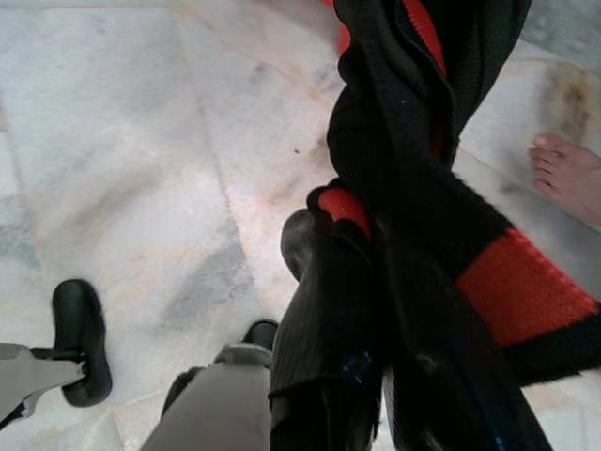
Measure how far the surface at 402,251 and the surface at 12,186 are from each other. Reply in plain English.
The Euclidean distance from the surface at 402,251 to the surface at 12,186 measures 73.8 cm.
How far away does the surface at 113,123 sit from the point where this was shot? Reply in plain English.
The camera sees the surface at 113,123 at a depth of 63.6 cm.
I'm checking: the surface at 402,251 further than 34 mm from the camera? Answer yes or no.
yes
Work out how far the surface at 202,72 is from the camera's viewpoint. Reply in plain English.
Measured from the camera, the surface at 202,72 is 65.2 cm away.
